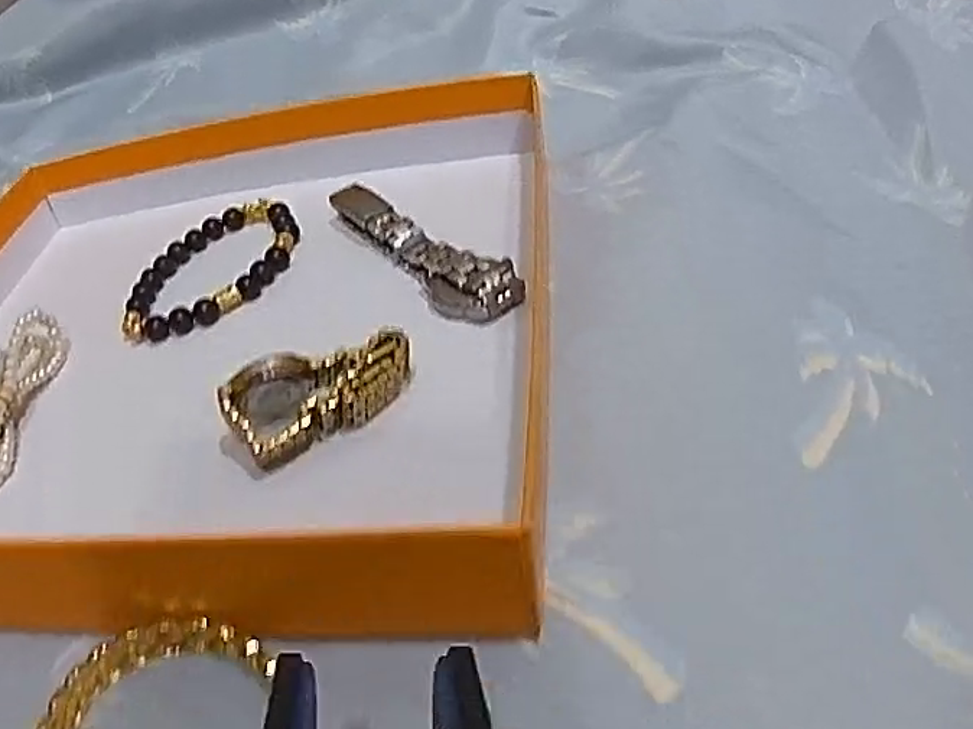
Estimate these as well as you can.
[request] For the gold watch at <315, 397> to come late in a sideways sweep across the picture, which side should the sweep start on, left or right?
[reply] right
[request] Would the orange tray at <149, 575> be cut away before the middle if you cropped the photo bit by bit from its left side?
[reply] yes
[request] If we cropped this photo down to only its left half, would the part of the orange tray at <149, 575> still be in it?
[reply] yes
